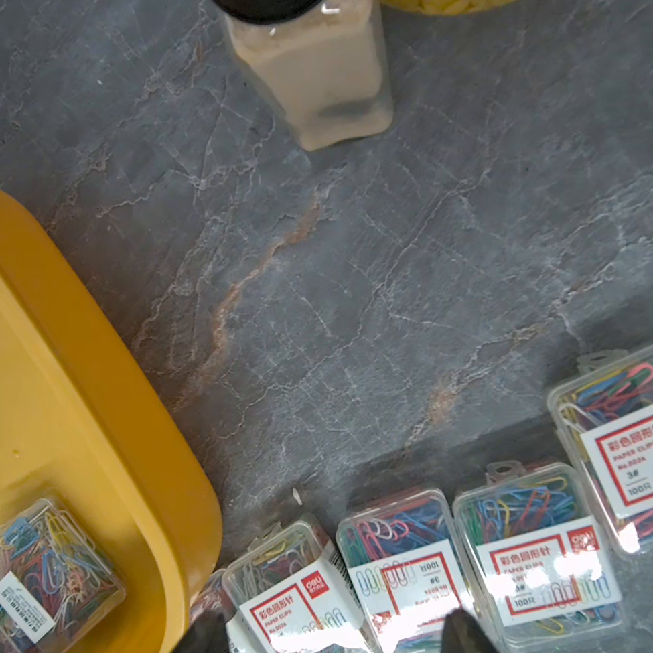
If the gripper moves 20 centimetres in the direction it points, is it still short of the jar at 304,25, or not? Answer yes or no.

no

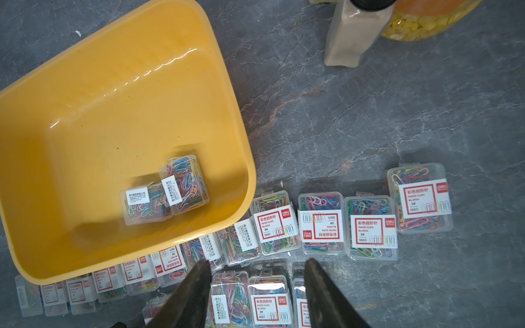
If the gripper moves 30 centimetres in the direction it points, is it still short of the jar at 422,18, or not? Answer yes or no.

no

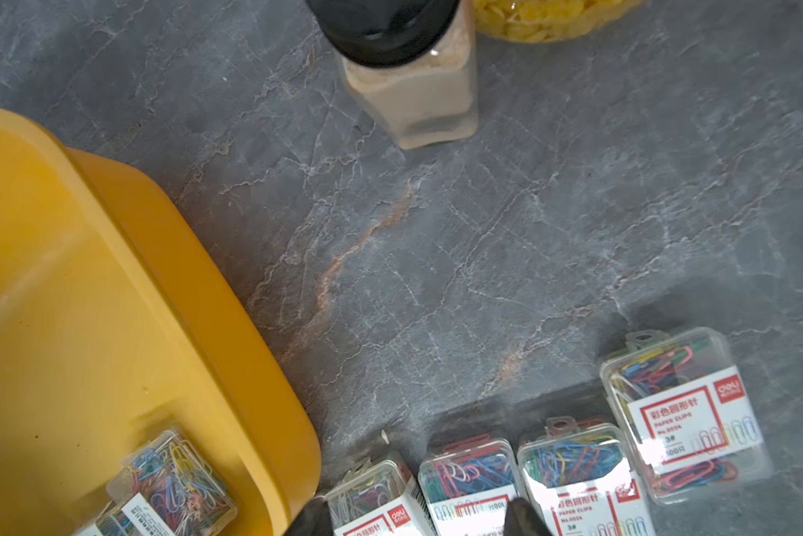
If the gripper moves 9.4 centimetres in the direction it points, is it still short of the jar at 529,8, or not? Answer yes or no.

yes

